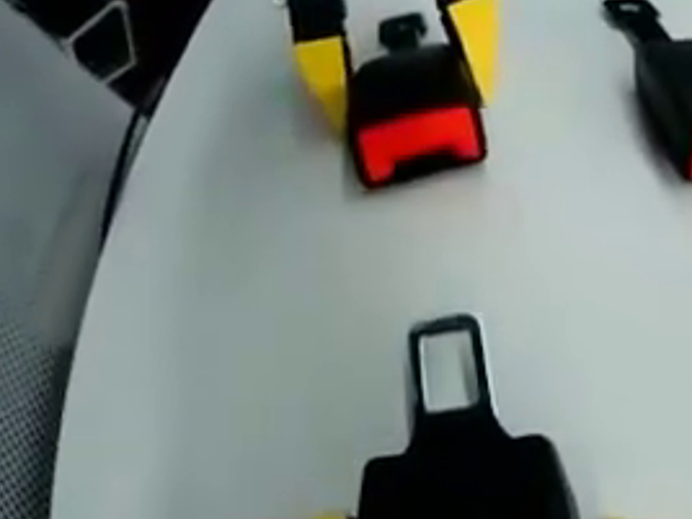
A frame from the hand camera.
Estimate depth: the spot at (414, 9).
32.0cm

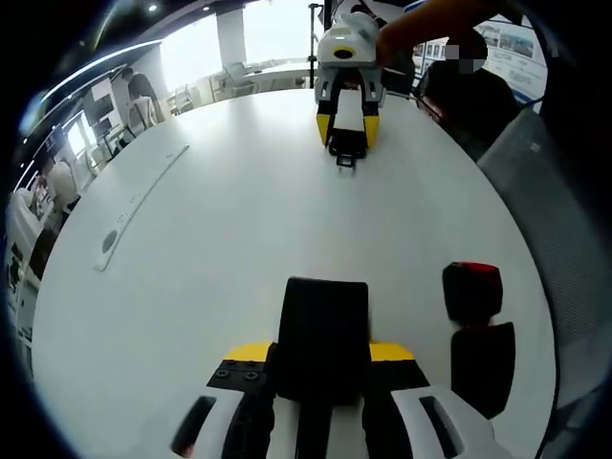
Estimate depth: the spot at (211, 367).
11.5cm

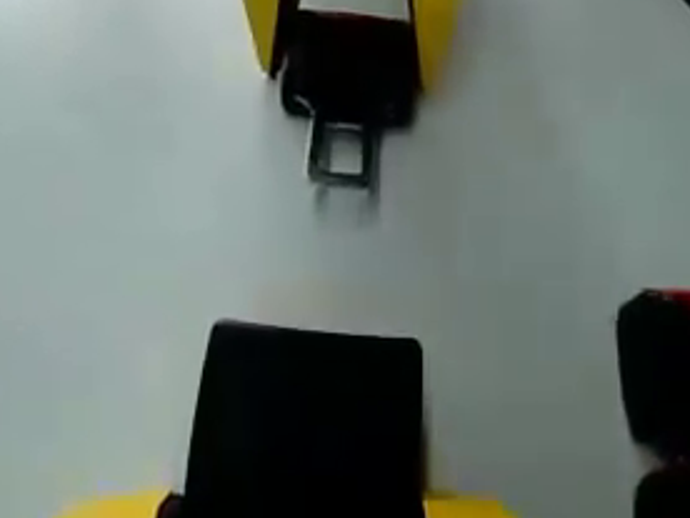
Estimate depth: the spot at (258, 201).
17.7cm

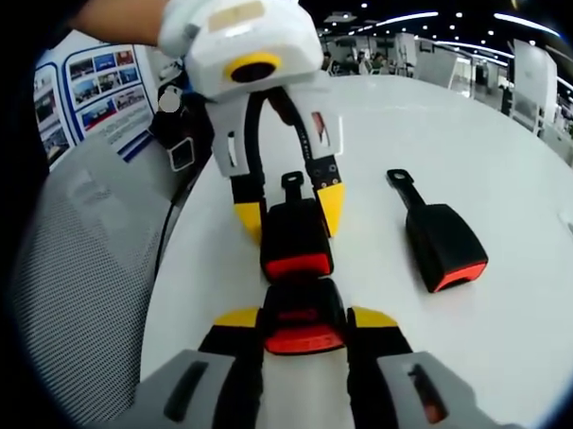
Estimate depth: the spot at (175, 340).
12.6cm

